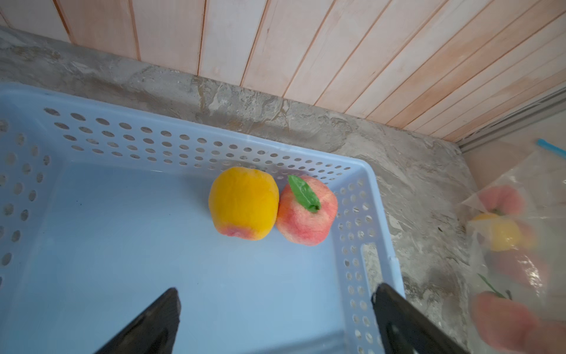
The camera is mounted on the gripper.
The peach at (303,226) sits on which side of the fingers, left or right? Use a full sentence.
Relative to the gripper, the peach at (303,226) is on the right.
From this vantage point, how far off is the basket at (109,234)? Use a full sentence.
The image puts the basket at (109,234) at a depth of 183 mm.
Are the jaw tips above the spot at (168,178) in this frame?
No.
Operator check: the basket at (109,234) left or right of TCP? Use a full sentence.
To line up with the basket at (109,234), the gripper must shift left.
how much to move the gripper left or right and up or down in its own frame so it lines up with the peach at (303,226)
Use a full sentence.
To line the gripper up with the peach at (303,226) in its own frame, it should move 27 mm to the right and 45 mm down.
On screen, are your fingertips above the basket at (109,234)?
No.
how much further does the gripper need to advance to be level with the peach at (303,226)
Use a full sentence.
The approach-axis offset between the TCP and the peach at (303,226) is 102 mm.
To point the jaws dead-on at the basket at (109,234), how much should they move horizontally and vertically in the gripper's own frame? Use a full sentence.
The in-plane displacement from the gripper axis to the basket at (109,234) amounts to 156 mm to the left and 35 mm down.
